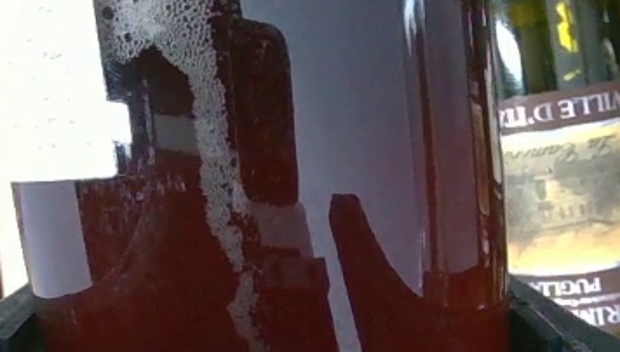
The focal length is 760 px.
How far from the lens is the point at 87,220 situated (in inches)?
3.99

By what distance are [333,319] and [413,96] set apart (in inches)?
1.21

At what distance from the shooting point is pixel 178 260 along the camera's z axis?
99mm

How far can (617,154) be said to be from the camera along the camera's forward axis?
0.306m

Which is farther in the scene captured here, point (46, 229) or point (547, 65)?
point (547, 65)

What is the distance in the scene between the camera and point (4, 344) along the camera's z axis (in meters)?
0.099

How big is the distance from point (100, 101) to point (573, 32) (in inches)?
9.85

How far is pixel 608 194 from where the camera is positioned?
0.306m

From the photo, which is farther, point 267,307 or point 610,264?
point 610,264

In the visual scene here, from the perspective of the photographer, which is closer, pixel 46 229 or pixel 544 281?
pixel 46 229

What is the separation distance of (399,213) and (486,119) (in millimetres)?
20

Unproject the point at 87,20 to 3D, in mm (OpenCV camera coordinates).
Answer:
(-29, -20, 98)

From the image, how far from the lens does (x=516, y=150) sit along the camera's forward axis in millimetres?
317

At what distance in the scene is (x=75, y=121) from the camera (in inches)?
3.94

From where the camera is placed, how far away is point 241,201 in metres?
0.097

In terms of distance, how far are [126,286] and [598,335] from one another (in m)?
0.065

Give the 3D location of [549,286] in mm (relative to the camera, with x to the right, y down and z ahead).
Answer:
(99, 46, 316)

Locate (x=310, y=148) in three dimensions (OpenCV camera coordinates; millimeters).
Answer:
(0, -3, 96)

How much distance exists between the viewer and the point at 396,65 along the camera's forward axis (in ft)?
0.321
